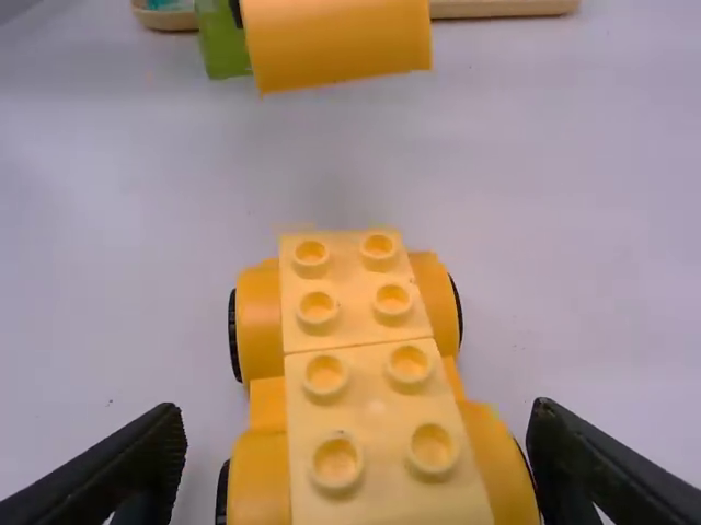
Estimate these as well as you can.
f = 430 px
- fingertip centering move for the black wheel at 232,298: Left by 0.033 m; up by 0.015 m.
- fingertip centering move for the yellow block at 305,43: Left by 0.009 m; up by 0.076 m.
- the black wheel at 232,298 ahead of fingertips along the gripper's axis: 0.030 m.
